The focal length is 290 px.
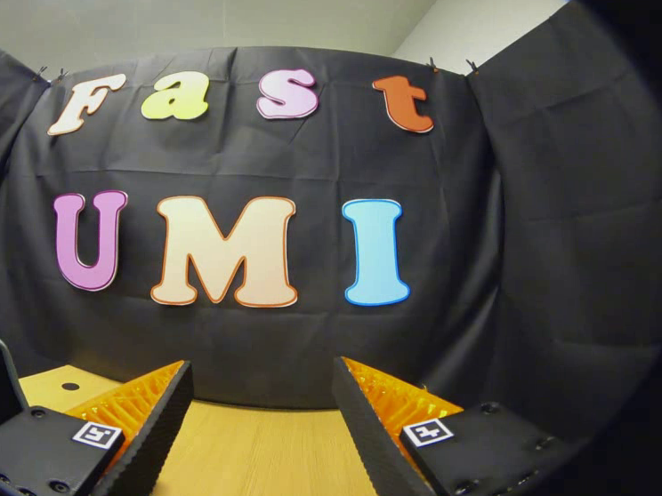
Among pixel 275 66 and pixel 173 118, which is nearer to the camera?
pixel 173 118

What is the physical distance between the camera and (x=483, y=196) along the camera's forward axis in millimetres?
876

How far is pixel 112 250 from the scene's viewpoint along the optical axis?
55.9 cm

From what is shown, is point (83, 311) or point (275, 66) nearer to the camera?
point (83, 311)

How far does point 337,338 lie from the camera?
2.276 ft

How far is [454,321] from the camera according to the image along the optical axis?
0.81 meters

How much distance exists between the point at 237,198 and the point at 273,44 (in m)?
2.25

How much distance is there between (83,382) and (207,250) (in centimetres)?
57.6

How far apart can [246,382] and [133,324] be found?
1.106 ft

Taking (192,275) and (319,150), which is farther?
(319,150)

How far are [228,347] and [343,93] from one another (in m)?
0.94

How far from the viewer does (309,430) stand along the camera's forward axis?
0.56 metres

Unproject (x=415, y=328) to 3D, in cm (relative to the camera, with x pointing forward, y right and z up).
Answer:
(74.9, 24.4, -25.1)

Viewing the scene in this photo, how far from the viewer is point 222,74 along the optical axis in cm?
76.2

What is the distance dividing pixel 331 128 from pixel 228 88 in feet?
1.24

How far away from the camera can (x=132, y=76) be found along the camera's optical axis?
2.238 feet

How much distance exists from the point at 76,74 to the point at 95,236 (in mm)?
957

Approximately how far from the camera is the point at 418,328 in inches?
29.66

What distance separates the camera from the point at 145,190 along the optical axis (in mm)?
622

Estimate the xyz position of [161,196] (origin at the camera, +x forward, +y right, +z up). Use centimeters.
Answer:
(63.1, -43.3, 15.1)

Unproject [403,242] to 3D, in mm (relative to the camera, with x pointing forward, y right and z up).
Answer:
(775, 203, 16)
